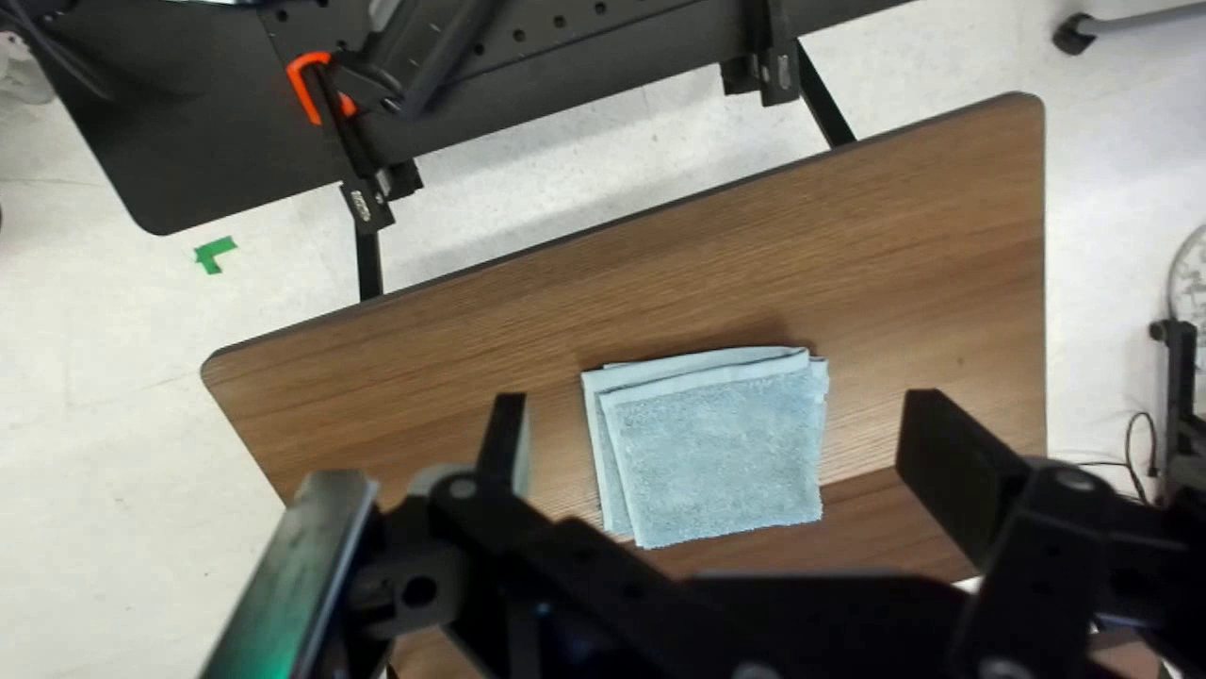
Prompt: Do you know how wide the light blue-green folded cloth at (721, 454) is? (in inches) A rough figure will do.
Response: Roughly 7 in

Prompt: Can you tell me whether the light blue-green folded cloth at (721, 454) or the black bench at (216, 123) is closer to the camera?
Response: The black bench

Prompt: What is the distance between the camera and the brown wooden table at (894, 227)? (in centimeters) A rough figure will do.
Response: Roughly 51 cm

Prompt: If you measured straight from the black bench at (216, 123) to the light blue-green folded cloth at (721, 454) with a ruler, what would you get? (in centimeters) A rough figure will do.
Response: Roughly 43 cm

